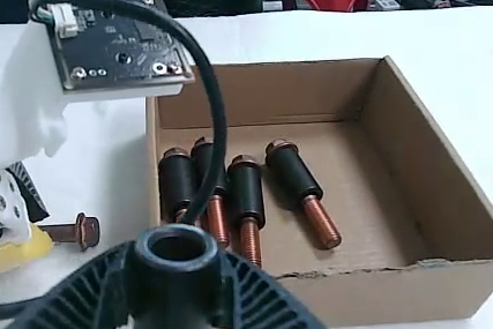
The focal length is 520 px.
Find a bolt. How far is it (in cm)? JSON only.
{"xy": [82, 231], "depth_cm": 26.3}
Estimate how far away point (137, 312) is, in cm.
12.5
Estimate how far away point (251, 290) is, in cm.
11.1
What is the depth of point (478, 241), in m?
0.23
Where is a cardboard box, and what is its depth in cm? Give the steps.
Pixel: (426, 251)
Opposite edges: (262, 64), (432, 319)
Apparent size = √((432 - 262)² + (319 - 64)²) = 306 px
Actual size ≈ 16.6 cm
Distance = focal length × actual size / apparent size = 520 × 16.6 / 306 = 28.2 cm
